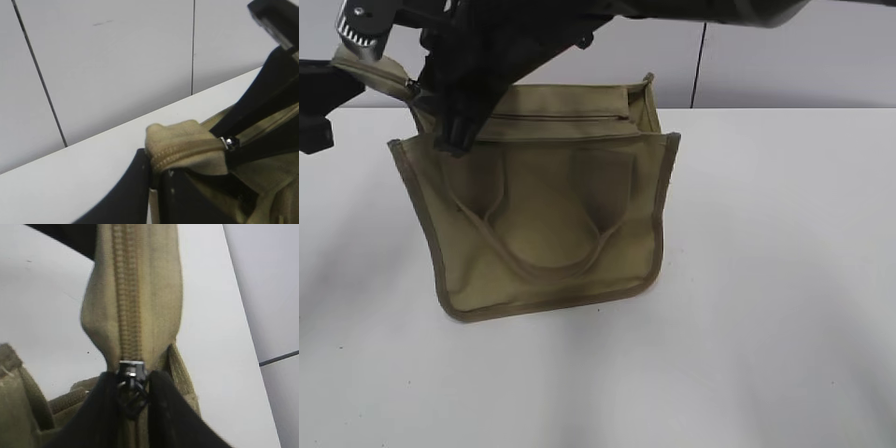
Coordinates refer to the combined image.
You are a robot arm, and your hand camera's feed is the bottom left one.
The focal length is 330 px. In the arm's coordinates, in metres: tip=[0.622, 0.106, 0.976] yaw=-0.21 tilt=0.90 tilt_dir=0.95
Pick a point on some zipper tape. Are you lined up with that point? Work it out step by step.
Zipper tape: at (126, 284)
Going straight down, the gripper lands at: (25, 437)
Error right in the image ≈ -0.018 m (measured in the arm's xy plane; from this camera angle, the point appears right of the landing spot)
Error up in the image ≈ 0.030 m
Image right, in the arm's axes = (cos(yaw), sin(yaw)) = (cos(-0.21), sin(-0.21)) = (0.978, -0.208)
Image up, in the arm's axes = (-sin(yaw), cos(yaw)) = (0.208, 0.978)
Move = error right × image right + error up × image up = -0.018 × (0.978, -0.208) + 0.030 × (0.208, 0.978) = (-0.011, 0.033) m
New position = tip + move = (0.622, 0.106) + (-0.011, 0.033) = (0.611, 0.139) m
Length of the move = √((-0.011)² + 0.033²) = 0.035 m
Lined up (within 0.02 m)? 0.035 ≥ 0.02, so no
